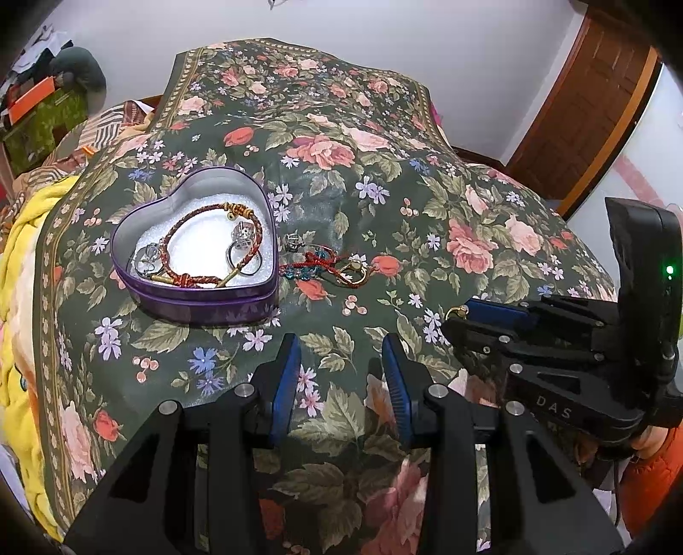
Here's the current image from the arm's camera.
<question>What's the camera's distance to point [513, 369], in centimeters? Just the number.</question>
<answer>10</answer>
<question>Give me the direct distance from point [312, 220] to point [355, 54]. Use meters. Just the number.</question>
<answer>1.43</answer>
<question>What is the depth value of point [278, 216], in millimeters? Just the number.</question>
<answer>182</answer>
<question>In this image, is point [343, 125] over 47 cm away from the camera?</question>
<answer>No</answer>
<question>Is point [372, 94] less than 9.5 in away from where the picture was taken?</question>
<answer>No</answer>
